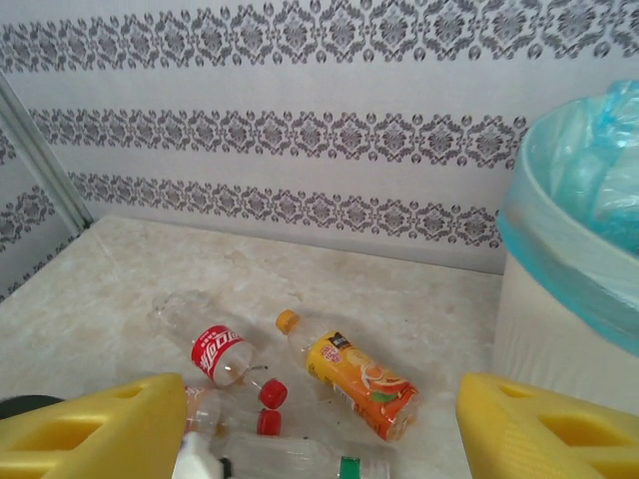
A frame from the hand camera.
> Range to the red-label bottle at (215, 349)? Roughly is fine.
Around 474 mm.
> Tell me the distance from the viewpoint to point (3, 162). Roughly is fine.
Looks like 722 mm.
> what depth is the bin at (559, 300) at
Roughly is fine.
The camera is 244 mm from the bin at (559, 300).
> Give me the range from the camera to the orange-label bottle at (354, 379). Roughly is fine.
The depth is 426 mm.
